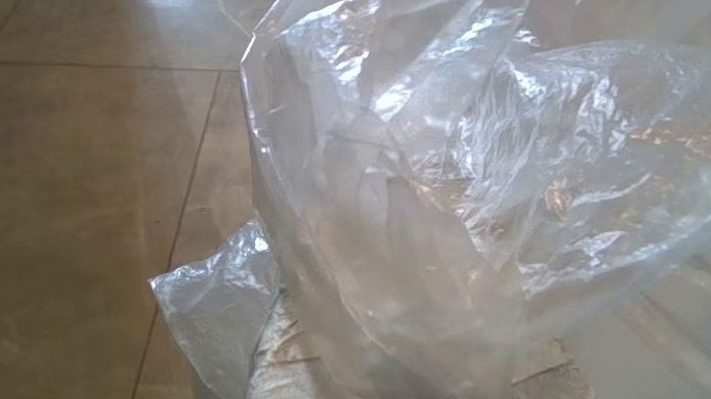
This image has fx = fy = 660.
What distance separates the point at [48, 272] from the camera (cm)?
81.9
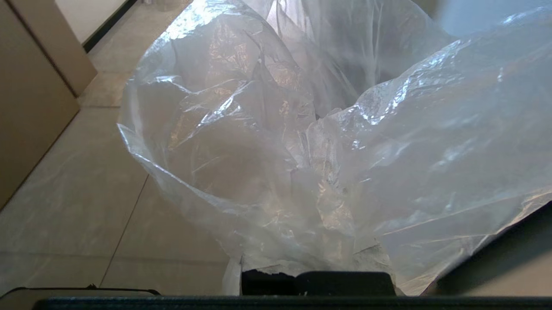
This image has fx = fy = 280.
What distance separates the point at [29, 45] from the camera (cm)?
91.4
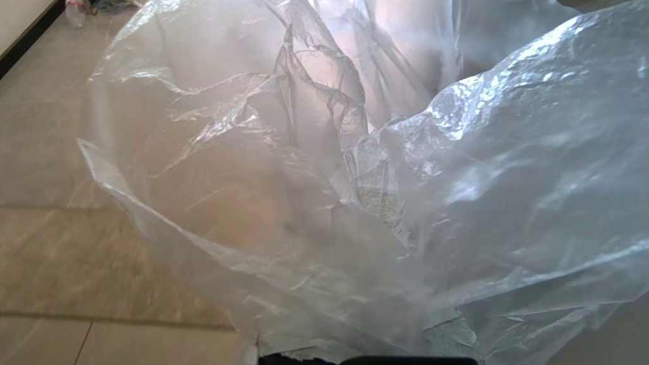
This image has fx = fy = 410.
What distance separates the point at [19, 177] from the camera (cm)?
95.8
